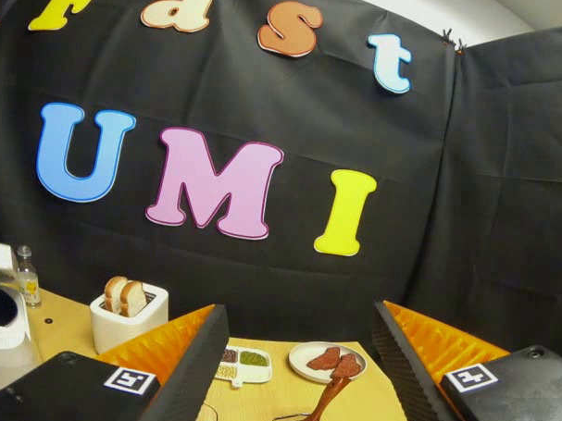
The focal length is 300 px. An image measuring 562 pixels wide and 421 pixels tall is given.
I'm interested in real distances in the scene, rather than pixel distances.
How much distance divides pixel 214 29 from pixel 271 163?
52.6 centimetres

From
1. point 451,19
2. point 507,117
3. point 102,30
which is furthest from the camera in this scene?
point 451,19

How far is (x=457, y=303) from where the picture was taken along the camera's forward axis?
87.6 cm

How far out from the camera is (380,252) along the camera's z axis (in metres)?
0.99

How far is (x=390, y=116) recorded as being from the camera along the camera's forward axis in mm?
946

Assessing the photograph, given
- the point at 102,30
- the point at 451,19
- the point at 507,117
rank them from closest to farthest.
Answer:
the point at 102,30 < the point at 507,117 < the point at 451,19

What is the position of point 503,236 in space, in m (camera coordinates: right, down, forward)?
(0.729, 0.125, 0.781)

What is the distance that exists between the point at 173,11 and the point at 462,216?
1.29m

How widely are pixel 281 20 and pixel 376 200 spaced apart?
2.522 feet

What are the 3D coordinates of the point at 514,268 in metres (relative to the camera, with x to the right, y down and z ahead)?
(0.735, 0.244, 0.718)

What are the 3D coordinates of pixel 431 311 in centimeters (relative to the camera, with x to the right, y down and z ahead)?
(55.3, 45.1, 95.8)

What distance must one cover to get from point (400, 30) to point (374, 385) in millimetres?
1366

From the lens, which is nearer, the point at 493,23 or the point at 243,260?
the point at 243,260

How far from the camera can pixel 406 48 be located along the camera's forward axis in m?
0.93

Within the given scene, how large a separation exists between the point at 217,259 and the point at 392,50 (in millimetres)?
1042

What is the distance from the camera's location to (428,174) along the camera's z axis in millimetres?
1008

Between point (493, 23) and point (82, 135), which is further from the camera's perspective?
point (493, 23)

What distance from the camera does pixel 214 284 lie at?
2.822 feet

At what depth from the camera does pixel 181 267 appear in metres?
0.83

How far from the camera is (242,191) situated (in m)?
0.84

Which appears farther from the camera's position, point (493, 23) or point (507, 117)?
point (493, 23)

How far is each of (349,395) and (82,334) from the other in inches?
25.64

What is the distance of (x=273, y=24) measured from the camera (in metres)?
0.79
